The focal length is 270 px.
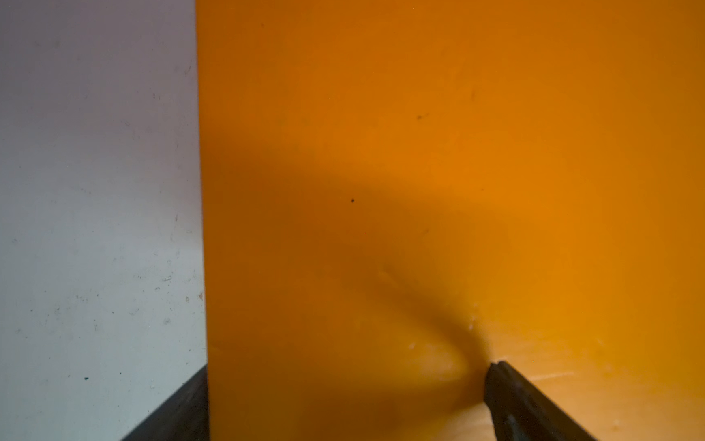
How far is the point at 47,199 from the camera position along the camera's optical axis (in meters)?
0.241

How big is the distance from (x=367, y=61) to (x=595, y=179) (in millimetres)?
86

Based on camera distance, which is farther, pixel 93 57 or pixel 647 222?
pixel 93 57

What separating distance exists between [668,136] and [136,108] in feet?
1.276

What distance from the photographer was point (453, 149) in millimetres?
86

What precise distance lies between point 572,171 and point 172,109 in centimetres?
35.0

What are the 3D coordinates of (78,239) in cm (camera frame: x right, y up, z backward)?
(-24.8, -1.6, -24.6)

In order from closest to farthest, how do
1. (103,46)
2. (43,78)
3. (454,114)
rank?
(454,114), (43,78), (103,46)

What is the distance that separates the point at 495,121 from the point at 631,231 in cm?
6.3

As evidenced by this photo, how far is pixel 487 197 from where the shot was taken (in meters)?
0.088

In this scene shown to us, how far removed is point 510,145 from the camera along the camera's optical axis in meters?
0.088

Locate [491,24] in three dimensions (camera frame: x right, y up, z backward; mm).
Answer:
(44, 58, -86)

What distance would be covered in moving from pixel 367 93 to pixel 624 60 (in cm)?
9.2

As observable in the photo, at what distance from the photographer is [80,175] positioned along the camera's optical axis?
9.95 inches

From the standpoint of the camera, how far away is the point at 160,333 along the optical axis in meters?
0.263

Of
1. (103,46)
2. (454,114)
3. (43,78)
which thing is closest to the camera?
(454,114)

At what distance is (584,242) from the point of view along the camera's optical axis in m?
0.093

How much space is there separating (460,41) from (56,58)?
1.204 ft

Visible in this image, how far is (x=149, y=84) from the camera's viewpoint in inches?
11.34

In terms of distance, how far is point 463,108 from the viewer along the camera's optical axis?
8.6 cm

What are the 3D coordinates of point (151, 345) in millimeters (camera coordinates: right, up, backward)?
(-192, -112, -259)

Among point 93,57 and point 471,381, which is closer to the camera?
point 471,381

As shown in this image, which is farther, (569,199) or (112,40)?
(112,40)
